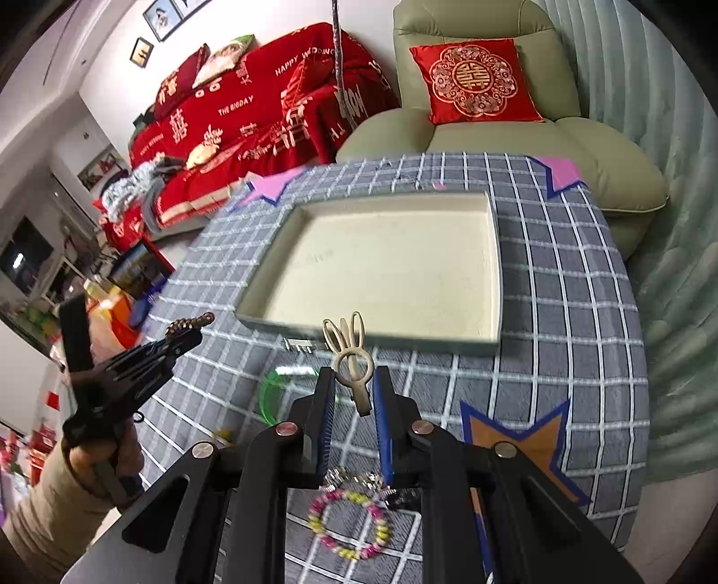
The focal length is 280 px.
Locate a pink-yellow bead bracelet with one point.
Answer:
[350,526]

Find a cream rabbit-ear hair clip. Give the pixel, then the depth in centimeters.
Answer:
(352,355), 13.3 centimeters

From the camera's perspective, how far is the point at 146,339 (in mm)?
413

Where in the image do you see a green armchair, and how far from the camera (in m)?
(494, 112), 0.651 m

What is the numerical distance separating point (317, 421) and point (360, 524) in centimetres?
18.1

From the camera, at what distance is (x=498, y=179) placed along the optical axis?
1.167 feet

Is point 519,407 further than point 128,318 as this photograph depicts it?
No

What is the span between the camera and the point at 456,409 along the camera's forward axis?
0.704 feet

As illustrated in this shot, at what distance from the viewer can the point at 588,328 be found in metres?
0.204

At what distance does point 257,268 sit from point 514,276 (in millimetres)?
317

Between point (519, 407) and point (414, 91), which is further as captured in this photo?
point (414, 91)

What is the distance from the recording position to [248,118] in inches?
52.46

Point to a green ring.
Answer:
(274, 395)

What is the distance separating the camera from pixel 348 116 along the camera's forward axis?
82.0 centimetres

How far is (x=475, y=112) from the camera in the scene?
0.680 meters

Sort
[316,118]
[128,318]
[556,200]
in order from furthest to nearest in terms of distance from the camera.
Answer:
[316,118], [128,318], [556,200]

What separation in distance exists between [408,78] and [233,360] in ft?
3.887

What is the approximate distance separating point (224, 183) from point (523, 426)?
54.62 inches

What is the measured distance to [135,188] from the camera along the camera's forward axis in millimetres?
1734

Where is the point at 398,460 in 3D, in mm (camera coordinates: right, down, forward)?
(13, 42, 67)

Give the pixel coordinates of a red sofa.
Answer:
(269,112)

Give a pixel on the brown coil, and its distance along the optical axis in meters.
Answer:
(191, 325), 0.255 meters

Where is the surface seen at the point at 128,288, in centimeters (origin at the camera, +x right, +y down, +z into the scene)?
(-69.1, -6.1, 64.7)
